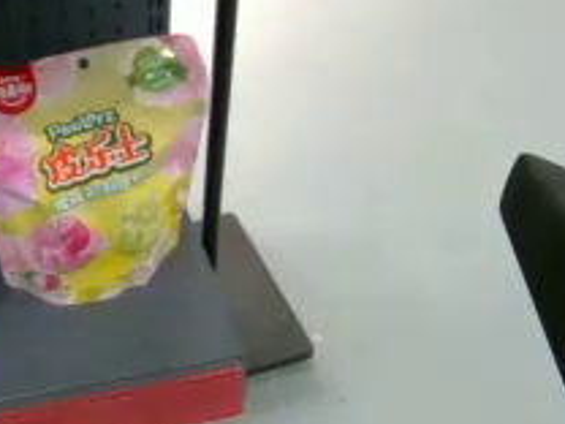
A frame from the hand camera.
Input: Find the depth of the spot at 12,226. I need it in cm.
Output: About 63.2 centimetres
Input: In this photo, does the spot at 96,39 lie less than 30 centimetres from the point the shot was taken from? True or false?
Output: False
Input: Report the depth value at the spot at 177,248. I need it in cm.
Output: About 74.7 centimetres
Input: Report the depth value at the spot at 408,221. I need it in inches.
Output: About 61.0 inches
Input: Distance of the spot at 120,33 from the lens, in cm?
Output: About 79.4 centimetres
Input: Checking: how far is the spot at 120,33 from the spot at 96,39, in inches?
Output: About 0.9 inches
